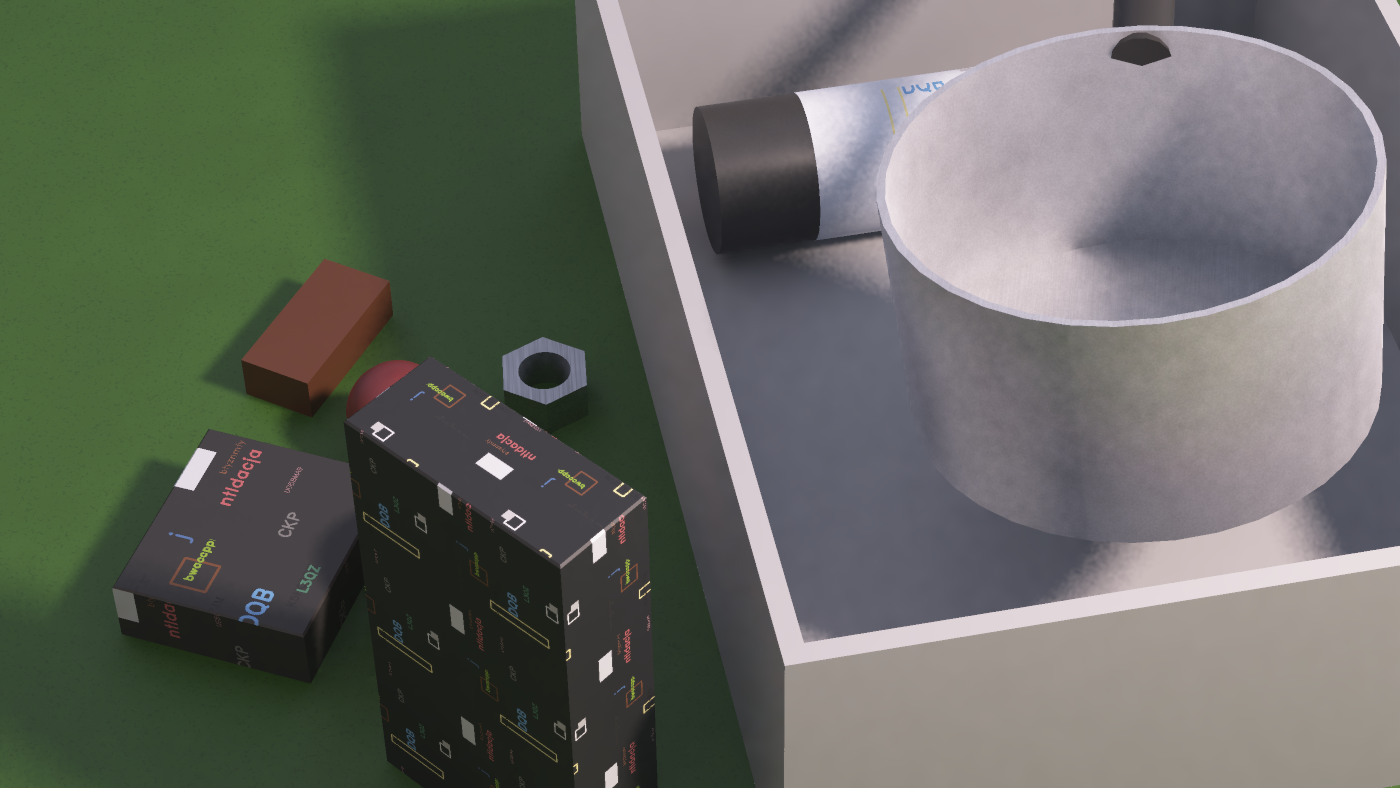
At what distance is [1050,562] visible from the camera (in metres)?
1.256

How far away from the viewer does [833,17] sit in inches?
55.26

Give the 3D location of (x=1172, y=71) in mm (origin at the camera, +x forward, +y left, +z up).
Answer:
(1205, -168, 115)

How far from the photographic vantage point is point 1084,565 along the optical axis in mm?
1255

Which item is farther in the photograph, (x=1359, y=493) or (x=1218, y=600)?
(x=1359, y=493)

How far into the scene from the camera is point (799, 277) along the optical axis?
4.478ft

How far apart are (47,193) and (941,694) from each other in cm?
50.3

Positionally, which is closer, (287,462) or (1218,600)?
(1218,600)

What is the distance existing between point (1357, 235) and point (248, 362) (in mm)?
447

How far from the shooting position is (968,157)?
1.208 m

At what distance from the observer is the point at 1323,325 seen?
1.098m

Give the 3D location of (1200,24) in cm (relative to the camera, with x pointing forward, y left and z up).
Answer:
(144.7, -21.4, 15.8)

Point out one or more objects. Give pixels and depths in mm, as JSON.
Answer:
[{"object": "block", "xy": [317, 337], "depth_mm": 1322}, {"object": "box", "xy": [248, 559], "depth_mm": 1230}]

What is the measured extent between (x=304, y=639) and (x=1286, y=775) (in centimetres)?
34.8

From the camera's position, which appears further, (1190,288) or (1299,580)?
(1190,288)

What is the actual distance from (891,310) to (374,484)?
12.93 inches

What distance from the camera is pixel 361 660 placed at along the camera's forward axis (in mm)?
1232

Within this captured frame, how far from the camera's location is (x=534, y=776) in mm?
1123
